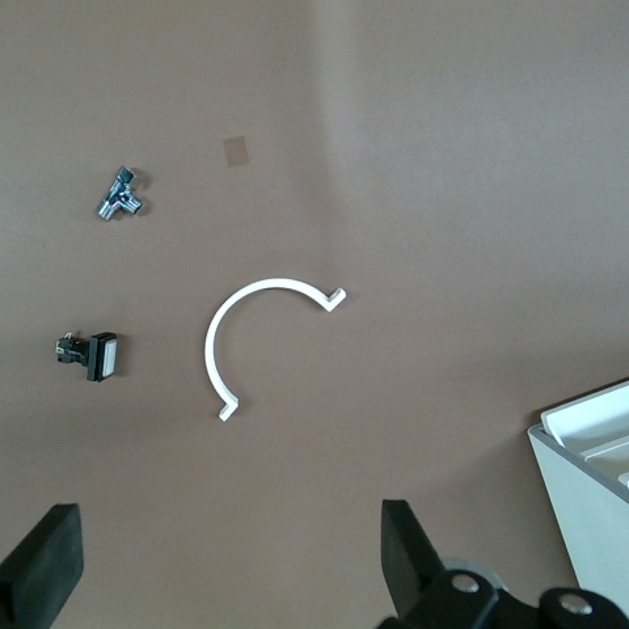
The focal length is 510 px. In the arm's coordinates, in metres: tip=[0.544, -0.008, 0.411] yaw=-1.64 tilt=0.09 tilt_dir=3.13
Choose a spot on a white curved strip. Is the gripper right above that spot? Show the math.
White curved strip: pixel (328, 302)
Where the gripper would land: (255, 309)
Offset right in the image: about 0.081 m
Offset up in the image: about 0.009 m
Image right, in the arm's axes = (cos(yaw), sin(yaw)) = (cos(-1.64), sin(-1.64)) = (-0.069, -0.998)
Image up, in the arm's axes = (-sin(yaw), cos(yaw)) = (0.998, -0.069)
Move = offset right * image right + offset up * image up = 0.081 * (-0.069, -0.998) + 0.009 * (0.998, -0.069) = (0.003, -0.081) m
Target = tip + move = (0.544, -0.008) + (0.003, -0.081) = (0.547, -0.089) m
Length of the move = sqrt(0.003^2 + (-0.081)^2) = 0.081 m
Lined up (within 0.02 m)? 0.081 >= 0.02, so no
